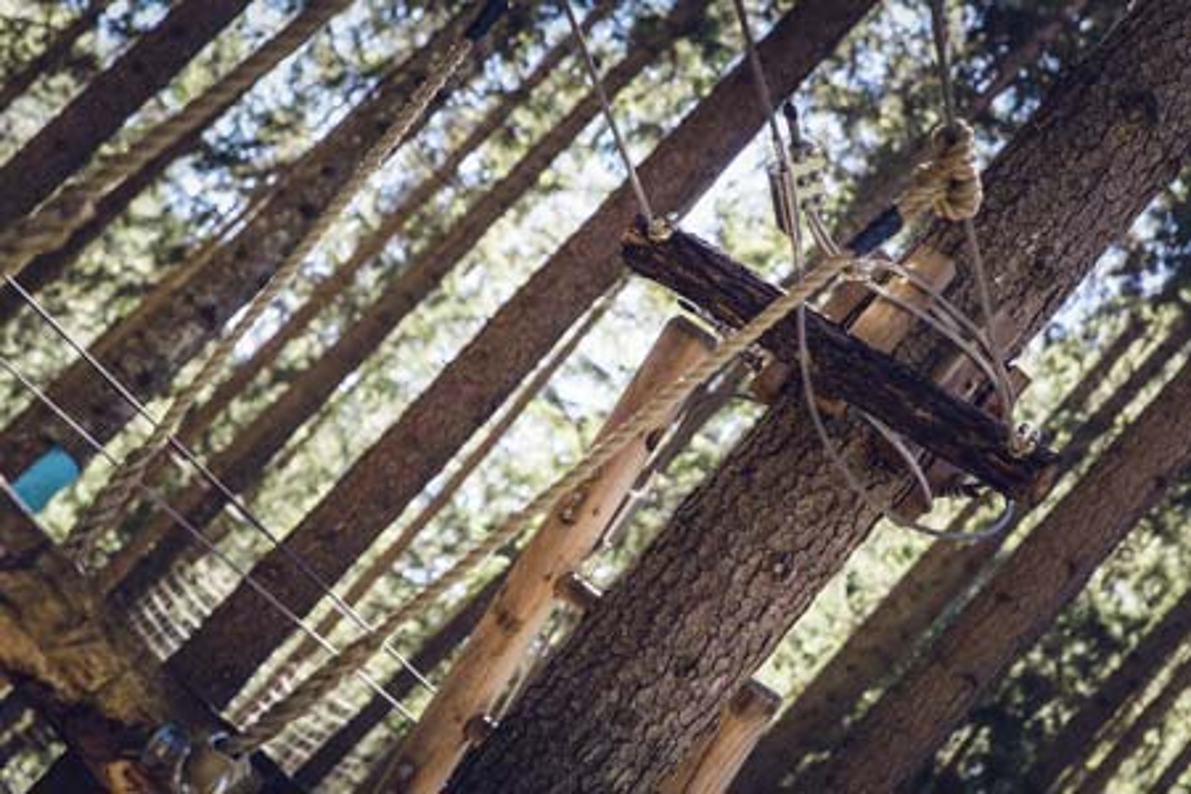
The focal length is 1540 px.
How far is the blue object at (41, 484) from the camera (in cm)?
531.2
